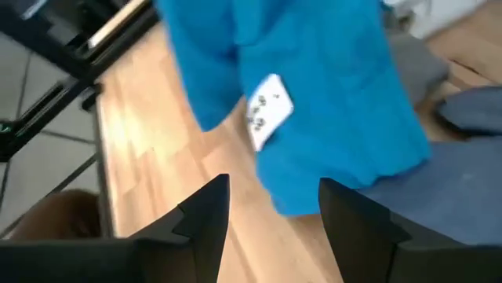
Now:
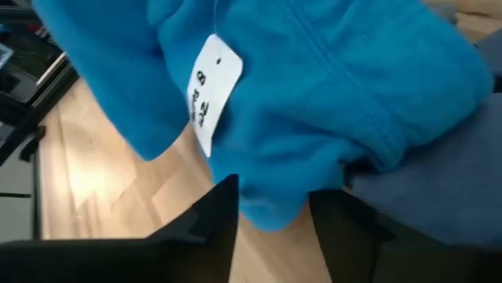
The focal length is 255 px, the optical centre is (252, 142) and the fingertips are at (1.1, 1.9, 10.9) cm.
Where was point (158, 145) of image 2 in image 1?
[213, 121]
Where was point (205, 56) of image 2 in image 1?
[268, 87]
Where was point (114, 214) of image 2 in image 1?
[170, 166]
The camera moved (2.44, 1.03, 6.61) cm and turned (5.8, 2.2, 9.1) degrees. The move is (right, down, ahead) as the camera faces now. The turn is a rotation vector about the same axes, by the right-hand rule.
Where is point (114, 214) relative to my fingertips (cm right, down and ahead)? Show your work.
Match in image 1: (170, 166)
Lens distortion: small
Corrected for the turn = (170, 166) rotated by (-5.8, -2.2, -9.1) degrees = (165, 207)
Shift in x = 165 − 114 = 51 px
Pixels from centre = 165 − 252 = -87 px
Depth = (focal length × move right − pixels from centre × move ahead) ÷ shift = (255 × 2.44 − (-87) × 6.61) ÷ 51 = (622.2 − (-575.07)) ÷ 51 = 1197.27 ÷ 51 = 23.5 cm
Right of the camera = (x − centre x) × depth ÷ focal length = (114 − 252) × 23.5 ÷ 255 = -12.7 cm
Down from the camera = (y − centre y) × depth ÷ focal length = (214 − 142) × 23.5 ÷ 255 = 6.6 cm
From the fingertips = (right, down, depth) − fingertips = (-12.7, 6.6, 23.5) − (1.1, 1.9, 10.9) = (-13.8, 4.7, 12.6) cm
Between the fingers? no
